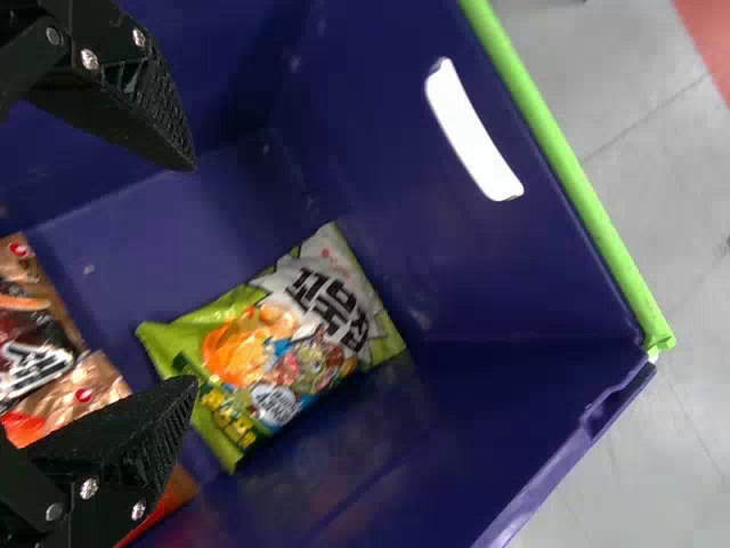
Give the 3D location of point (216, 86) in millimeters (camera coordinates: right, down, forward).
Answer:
(-137, -166, 399)

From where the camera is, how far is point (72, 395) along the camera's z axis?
1.198 ft

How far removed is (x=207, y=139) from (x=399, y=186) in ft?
0.72

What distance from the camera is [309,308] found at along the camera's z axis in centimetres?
47.0

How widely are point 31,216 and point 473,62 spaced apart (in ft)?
1.32

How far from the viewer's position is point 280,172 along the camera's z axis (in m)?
0.52

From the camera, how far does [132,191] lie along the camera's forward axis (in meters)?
0.46

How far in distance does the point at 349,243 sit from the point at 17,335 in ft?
1.04

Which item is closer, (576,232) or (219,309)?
(576,232)

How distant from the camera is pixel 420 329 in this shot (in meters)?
0.49

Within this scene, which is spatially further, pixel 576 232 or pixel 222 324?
pixel 222 324

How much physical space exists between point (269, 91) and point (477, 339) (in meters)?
0.33

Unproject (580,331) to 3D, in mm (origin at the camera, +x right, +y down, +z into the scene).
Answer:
(153, 44, 327)

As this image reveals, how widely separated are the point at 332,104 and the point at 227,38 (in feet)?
0.35

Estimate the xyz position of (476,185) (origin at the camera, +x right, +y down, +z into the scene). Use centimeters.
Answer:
(8.0, -6.5, 34.0)

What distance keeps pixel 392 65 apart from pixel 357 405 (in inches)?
11.87

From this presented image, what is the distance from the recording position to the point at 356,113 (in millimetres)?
404

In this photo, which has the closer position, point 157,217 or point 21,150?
point 21,150

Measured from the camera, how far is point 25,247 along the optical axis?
0.40 m

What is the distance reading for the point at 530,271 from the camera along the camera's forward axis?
0.34 m

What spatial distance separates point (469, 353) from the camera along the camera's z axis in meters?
0.41
